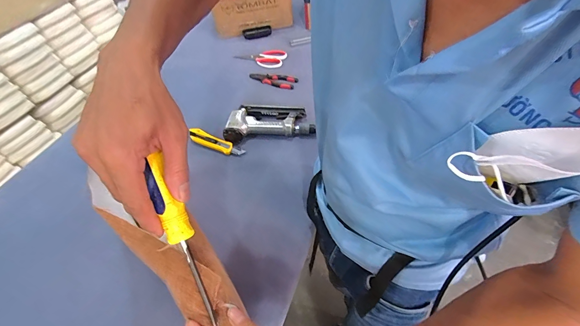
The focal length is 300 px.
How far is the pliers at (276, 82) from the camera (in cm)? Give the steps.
Edges: (249, 75), (297, 82)
Physical size across the line of sight ≈ 15.2 cm
Apparent size = √((297 - 249)² + (82 - 75)²) = 49 px
Depth = focal length × physical size / apparent size = 300 × 15.2 / 49 = 93.1 cm
